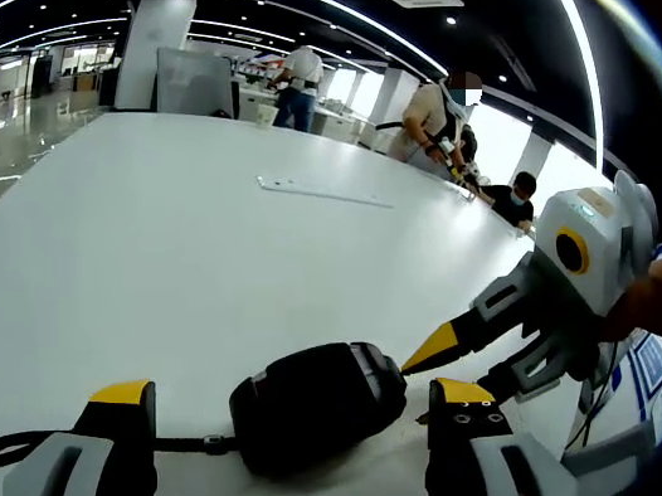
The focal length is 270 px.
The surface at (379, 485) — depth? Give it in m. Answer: 0.127 metres.
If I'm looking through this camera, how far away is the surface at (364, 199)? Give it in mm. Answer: 565 millimetres.
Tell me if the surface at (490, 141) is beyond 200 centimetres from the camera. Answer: Yes.
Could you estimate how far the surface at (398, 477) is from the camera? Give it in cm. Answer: 13.4 centimetres.
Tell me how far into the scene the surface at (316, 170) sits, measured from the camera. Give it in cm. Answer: 61.5 centimetres.
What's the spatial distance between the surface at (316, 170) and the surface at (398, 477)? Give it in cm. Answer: 59.8 centimetres.
